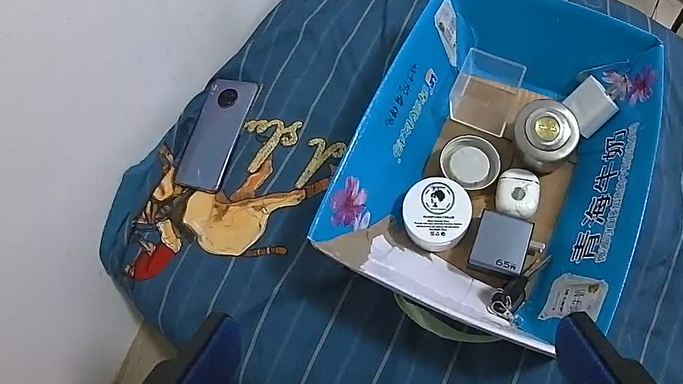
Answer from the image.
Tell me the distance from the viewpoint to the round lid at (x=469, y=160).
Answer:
The depth is 0.435m.
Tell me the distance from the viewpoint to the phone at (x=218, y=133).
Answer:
The depth is 0.495m.
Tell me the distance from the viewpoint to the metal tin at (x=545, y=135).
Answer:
The depth is 0.398m.
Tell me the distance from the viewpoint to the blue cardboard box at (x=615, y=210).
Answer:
The depth is 0.341m.
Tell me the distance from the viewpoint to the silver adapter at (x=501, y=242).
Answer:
The depth is 0.388m.
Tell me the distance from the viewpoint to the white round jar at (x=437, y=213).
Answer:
The depth is 0.397m.
